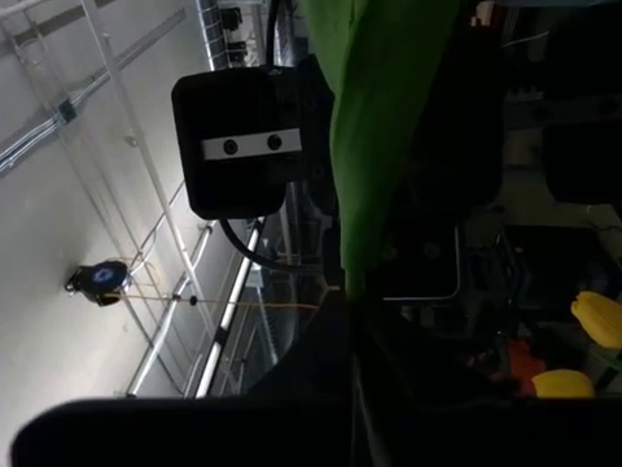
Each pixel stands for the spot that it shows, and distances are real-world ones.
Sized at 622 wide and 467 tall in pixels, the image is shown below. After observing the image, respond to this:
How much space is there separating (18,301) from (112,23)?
2039mm

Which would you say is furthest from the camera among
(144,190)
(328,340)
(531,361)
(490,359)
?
(144,190)

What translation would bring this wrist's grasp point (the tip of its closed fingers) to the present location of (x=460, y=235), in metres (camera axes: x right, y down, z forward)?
(0.054, -0.019, 0.077)

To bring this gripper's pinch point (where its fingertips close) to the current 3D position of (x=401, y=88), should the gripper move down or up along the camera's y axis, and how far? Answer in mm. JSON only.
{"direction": "up", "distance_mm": 50}

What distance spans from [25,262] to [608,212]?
3.420 m

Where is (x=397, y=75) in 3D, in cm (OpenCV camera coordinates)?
(1.8, -3.2, 8.6)

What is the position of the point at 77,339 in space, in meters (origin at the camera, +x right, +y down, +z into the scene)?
(-1.591, 0.720, 2.876)

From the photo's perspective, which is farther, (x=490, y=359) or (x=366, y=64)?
(x=490, y=359)

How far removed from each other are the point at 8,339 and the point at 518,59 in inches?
115.09

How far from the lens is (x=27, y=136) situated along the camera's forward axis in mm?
2431

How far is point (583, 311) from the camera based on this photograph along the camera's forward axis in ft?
1.080

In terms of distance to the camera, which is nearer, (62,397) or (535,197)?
(62,397)

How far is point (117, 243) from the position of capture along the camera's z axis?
10.590 feet

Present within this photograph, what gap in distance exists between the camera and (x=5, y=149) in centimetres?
230.7

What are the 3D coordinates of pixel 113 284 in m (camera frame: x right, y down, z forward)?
(-1.316, 0.342, 2.823)

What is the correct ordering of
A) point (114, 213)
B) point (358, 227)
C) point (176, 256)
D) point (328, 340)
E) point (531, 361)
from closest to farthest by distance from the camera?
point (328, 340) → point (358, 227) → point (531, 361) → point (114, 213) → point (176, 256)

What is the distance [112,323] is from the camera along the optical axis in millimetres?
3220

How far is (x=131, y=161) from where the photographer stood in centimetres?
337.0

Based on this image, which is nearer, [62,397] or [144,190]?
[62,397]

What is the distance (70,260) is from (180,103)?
120.48 inches

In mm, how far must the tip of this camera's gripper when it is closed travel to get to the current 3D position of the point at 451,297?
92

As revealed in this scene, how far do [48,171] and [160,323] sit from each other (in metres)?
1.666

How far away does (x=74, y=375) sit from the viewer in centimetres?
285.5

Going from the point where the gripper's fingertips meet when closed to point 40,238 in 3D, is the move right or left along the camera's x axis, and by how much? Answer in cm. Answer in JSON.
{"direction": "left", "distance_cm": 165.3}

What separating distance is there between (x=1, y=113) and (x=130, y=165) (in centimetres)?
110.4

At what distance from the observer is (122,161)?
326.5cm

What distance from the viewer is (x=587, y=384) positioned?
0.351m
